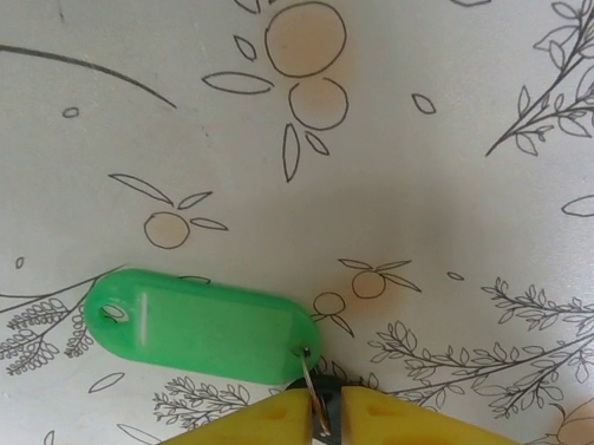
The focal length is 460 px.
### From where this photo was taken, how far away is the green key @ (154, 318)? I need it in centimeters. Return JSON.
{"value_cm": 9.4}

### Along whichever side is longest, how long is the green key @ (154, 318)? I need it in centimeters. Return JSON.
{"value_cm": 4.9}

